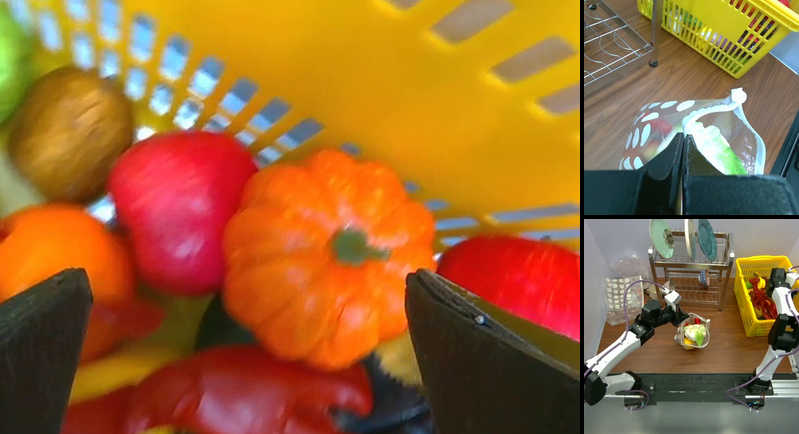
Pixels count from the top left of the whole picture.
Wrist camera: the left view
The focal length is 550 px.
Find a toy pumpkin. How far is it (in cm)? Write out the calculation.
Position in the image: (328, 256)
Endpoints: (225, 263), (433, 263)
Span in pixels = 433 - 225 = 208 px
Physical span ~ 7.4 cm
Depth = focal length * physical span / span in pixels = 550 * 7.4 / 208 = 19.6 cm
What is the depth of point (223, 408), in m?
0.199
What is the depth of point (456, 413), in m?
0.114
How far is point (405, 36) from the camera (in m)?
0.137
